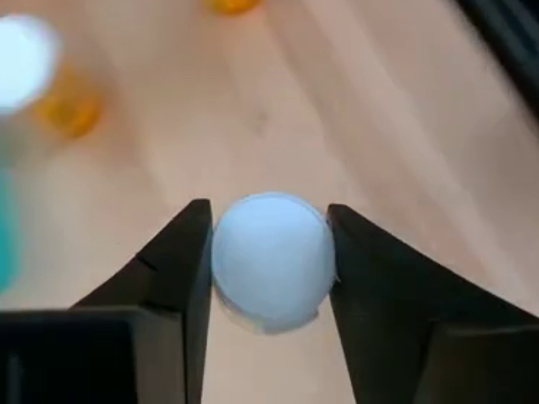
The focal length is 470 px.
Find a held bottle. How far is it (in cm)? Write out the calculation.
Pixel: (271, 260)
Edges: (274, 191), (274, 333)
Apparent size = 333 - 191 = 142 px
True size ~ 2.8 cm
Depth = focal length * true size / apparent size = 470 * 2.8 / 142 = 9.3 cm
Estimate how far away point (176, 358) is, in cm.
5.5
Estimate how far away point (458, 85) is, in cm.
24.7
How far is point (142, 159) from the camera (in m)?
0.26
